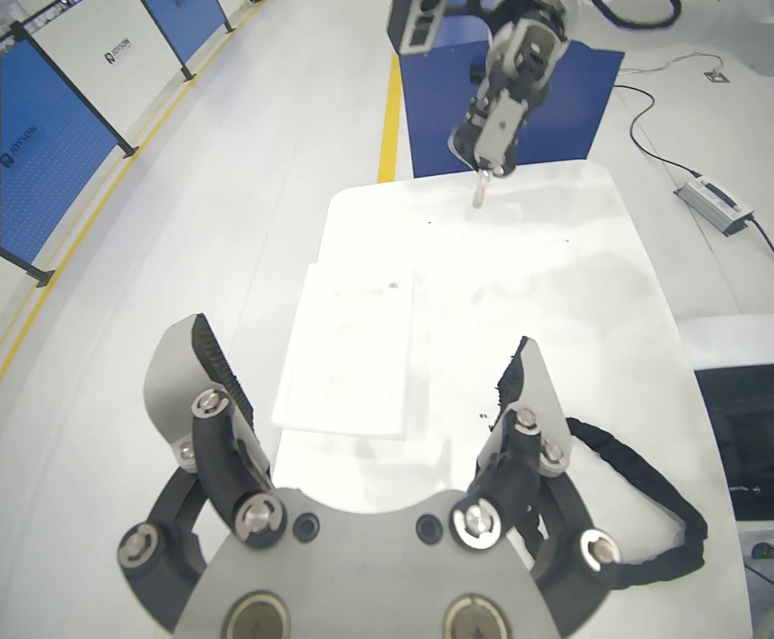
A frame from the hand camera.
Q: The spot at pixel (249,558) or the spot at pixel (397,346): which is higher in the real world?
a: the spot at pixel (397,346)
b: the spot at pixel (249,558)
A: b
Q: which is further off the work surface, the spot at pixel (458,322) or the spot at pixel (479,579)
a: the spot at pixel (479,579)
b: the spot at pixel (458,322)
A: a
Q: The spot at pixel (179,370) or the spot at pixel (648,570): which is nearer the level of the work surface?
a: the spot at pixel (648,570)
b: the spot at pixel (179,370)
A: a
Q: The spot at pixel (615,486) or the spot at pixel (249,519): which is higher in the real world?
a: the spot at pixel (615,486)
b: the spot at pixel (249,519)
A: b
